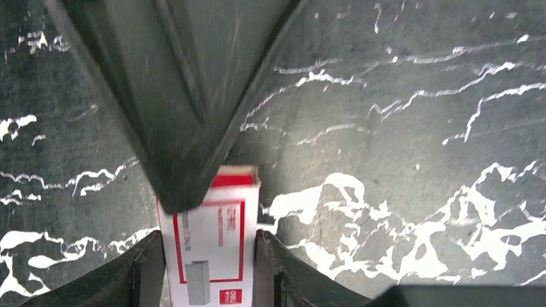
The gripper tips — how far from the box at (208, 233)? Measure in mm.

about 13 millimetres

